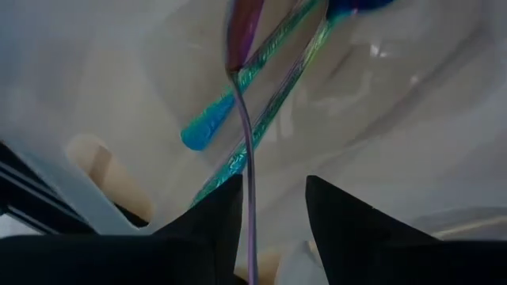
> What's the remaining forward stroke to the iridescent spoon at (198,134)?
67 millimetres
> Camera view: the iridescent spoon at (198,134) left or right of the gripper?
left
